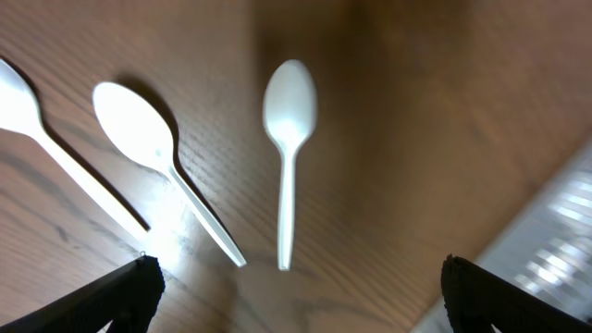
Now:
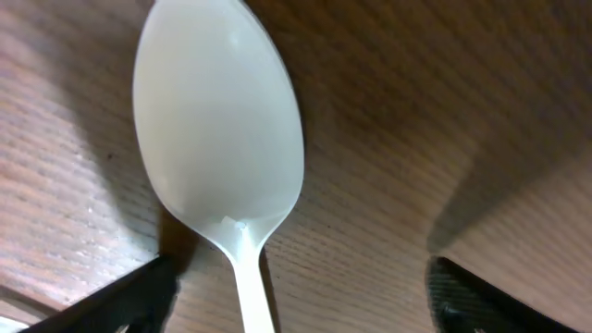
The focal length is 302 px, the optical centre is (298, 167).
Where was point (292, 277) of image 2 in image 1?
[302, 177]
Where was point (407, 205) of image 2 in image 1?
[348, 142]
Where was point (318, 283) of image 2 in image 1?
[312, 183]
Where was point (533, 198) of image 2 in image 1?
[396, 144]
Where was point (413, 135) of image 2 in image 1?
[348, 111]
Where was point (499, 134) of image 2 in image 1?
[377, 114]
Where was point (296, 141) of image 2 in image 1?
[310, 107]
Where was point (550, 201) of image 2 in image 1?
[404, 147]
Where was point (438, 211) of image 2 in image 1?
[361, 146]
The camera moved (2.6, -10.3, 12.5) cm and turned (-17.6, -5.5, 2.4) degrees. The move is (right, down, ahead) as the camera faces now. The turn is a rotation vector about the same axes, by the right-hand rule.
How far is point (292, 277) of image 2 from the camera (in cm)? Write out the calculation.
Match in image 1: (302, 177)
Lens distortion: small
Without the rotation = (302, 177) rotated by (17.6, 5.5, -2.4) degrees = (330, 81)
Shift in y = 81 - 277 = -196 px
Pixels from centre = 81 - 167 = -86 px
Depth = (focal length × move down - pixels from centre × move ahead) / shift = (302 × (-10.3) - (-86) × 12.5) / (-196) = (-3110.6 - (-1075)) / (-196) = -2035.6 / (-196) = 10.4 cm
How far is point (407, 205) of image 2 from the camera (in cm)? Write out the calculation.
Match in image 1: (348, 142)
Lens distortion: small
Without the rotation = (348, 142) rotated by (17.6, 5.5, -2.4) degrees = (381, 38)
Shift in y = 38 - 205 = -167 px
Pixels from centre = 38 - 167 = -129 px
Depth = (focal length × move down - pixels from centre × move ahead) / shift = (302 × (-10.3) - (-129) × 12.5) / (-167) = (-3110.6 - (-1612.5)) / (-167) = -1498.1 / (-167) = 9.0 cm
